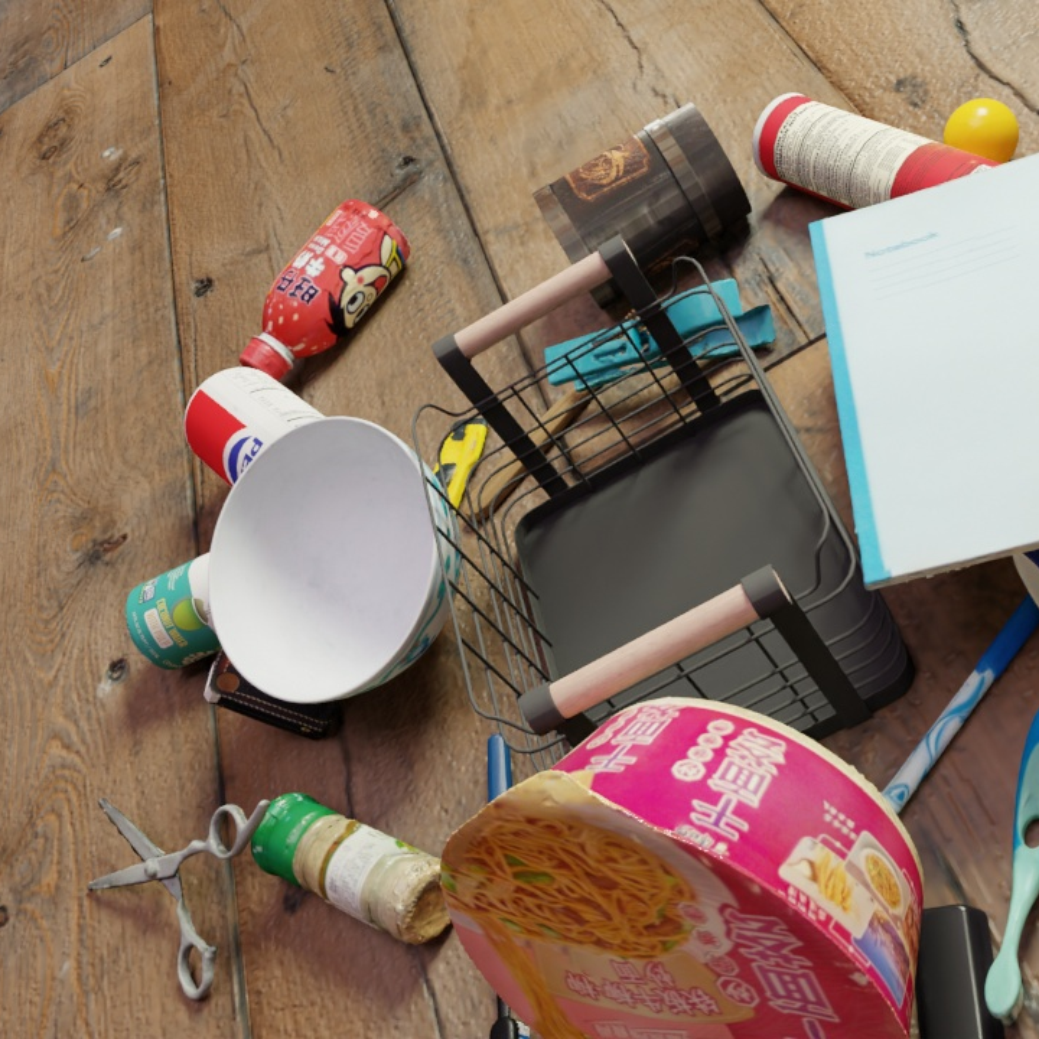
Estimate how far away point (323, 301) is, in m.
0.879
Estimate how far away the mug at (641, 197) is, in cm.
80.7
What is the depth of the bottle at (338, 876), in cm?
62.6
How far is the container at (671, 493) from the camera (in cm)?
60.7
